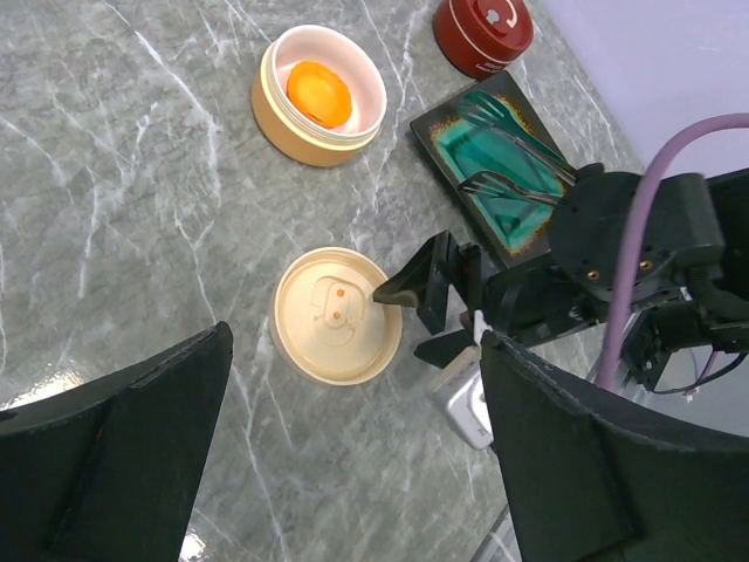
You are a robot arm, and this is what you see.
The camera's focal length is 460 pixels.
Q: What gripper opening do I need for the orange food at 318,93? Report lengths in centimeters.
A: Approx. 6.1 cm.
